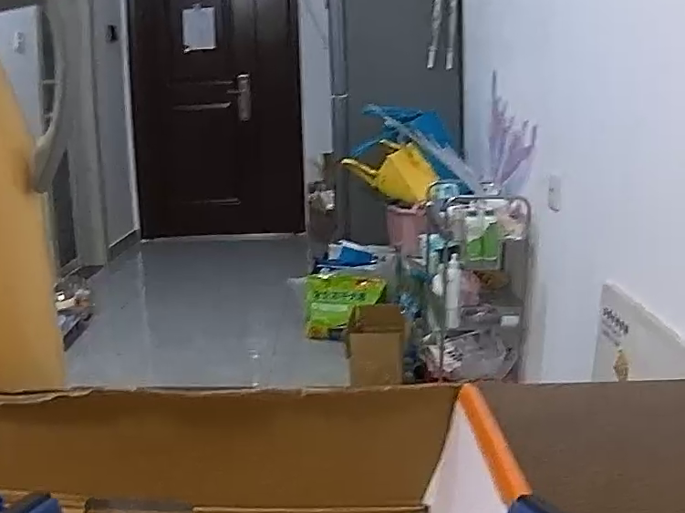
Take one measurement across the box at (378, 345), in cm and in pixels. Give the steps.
True size ≈ 17.0 cm
Endpoints: (347, 345), (403, 345)
Size in pixels = 403 - 347 = 56 px
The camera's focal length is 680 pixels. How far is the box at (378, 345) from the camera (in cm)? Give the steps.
Distance = focal length · true size / size in pixels = 680 · 17.0 / 56 = 206.4 cm
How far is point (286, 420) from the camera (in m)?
0.32
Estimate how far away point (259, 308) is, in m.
3.26
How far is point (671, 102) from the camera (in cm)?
97.3
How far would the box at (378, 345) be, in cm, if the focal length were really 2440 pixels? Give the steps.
Distance = focal length · true size / size in pixels = 2440 · 17.0 / 56 = 740.7 cm
